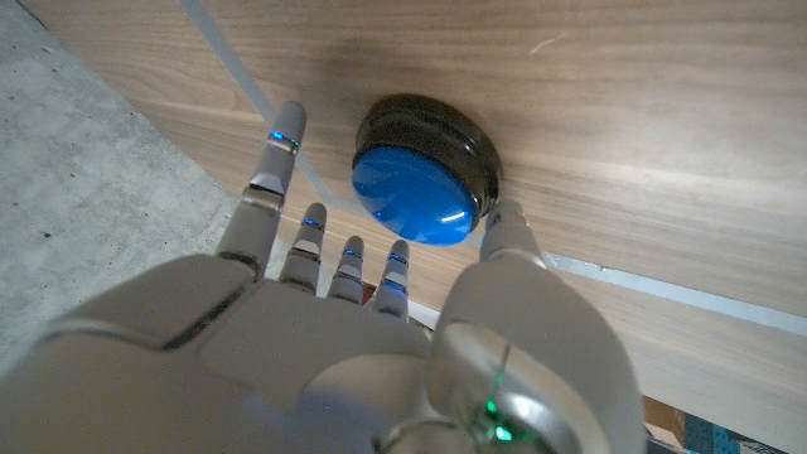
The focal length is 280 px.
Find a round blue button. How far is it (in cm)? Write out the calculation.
Pixel: (412, 196)
Edge pixels: (354, 167), (470, 225)
Apparent size = sqrt((470 - 354)^2 + (225 - 167)^2) = 130 px
Physical size: about 6.6 cm
Depth = focal length * physical size / apparent size = 280 * 6.6 / 130 = 14.2 cm
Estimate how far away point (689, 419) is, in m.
0.500
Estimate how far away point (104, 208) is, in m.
0.304
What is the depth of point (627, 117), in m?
0.104
